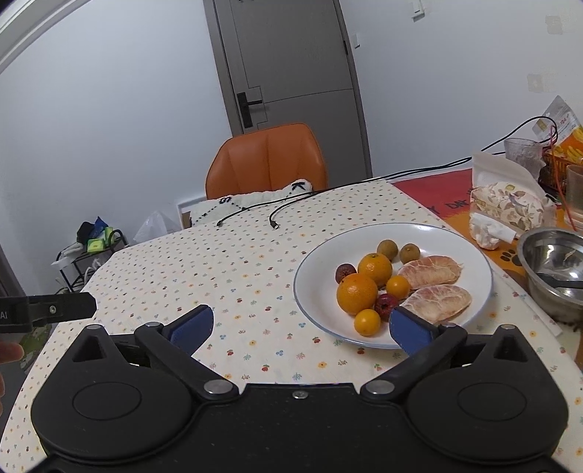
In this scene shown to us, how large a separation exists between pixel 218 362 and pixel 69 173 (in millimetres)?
2173

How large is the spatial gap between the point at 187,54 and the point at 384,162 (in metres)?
1.474

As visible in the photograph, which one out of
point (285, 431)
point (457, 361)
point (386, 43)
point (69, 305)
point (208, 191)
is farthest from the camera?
point (386, 43)

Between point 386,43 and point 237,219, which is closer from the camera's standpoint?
point 237,219

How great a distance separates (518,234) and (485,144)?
26.29 inches

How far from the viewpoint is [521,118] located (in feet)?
1.786

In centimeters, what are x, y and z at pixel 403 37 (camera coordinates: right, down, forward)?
(51.0, -93.9, 96.2)

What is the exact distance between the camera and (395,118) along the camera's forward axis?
1329 millimetres

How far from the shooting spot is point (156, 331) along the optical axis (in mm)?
82

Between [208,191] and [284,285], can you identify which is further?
[208,191]

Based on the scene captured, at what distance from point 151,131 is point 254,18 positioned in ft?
3.323

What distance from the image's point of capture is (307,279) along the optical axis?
0.300 meters

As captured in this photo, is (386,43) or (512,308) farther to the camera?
(386,43)

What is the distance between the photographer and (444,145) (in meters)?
0.999

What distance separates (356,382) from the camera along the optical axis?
203mm

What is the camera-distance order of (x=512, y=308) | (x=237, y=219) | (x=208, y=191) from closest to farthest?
(x=512, y=308), (x=237, y=219), (x=208, y=191)

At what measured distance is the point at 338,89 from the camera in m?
1.649

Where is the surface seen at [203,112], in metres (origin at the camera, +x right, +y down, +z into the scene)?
(-0.573, -0.808, 1.606)

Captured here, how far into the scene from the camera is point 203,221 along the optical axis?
960mm

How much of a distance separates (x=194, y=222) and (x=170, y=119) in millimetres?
1039

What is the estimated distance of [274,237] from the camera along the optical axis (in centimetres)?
48.8

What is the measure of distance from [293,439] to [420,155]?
1403 millimetres

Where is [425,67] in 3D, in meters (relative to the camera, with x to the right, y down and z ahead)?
(0.566, -0.730, 0.915)
